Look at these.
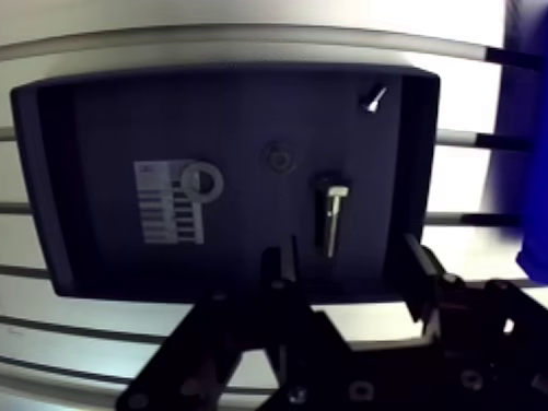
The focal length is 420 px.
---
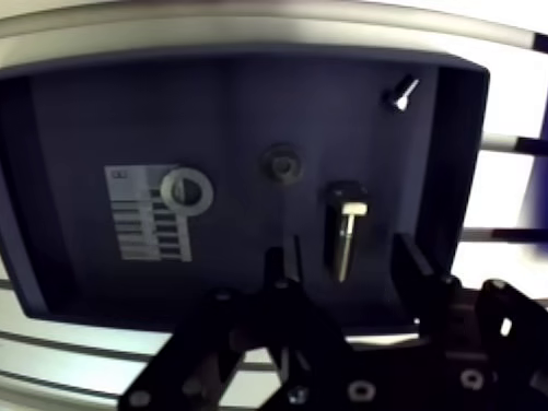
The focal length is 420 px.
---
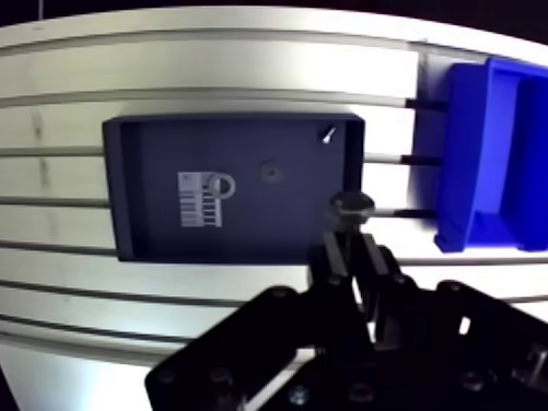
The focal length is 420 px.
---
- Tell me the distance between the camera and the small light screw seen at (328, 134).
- The camera is 33.6 cm from the small light screw seen at (328, 134).
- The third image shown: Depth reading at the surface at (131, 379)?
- Depth: 42.7 cm.
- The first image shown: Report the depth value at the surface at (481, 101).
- Roughly 20.7 cm from the viewpoint.
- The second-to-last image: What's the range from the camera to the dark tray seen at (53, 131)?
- I'd say 16.8 cm.
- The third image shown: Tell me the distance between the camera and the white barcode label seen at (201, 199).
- Its depth is about 36.1 cm.
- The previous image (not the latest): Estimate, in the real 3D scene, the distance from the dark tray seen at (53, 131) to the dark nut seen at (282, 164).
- Around 10.4 cm, point to point.
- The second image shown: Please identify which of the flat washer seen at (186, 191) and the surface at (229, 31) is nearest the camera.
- The surface at (229, 31) sits closer.
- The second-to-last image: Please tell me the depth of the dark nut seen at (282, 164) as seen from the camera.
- It's about 17.3 cm away.
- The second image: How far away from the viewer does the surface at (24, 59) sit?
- The camera is 15.8 cm from the surface at (24, 59).
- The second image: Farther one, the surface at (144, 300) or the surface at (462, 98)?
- The surface at (144, 300) sits farther back.
